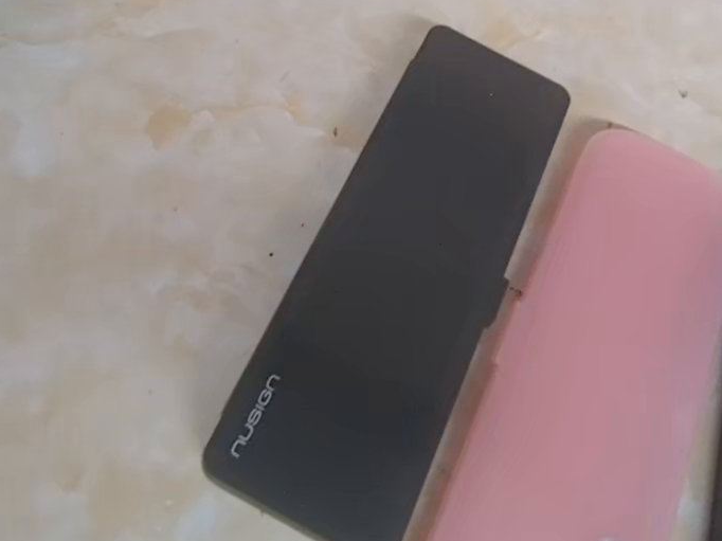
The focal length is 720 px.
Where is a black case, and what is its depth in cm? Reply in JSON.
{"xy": [343, 396], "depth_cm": 23.6}
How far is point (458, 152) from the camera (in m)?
0.282
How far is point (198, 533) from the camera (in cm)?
23.3
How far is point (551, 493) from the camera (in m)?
0.241
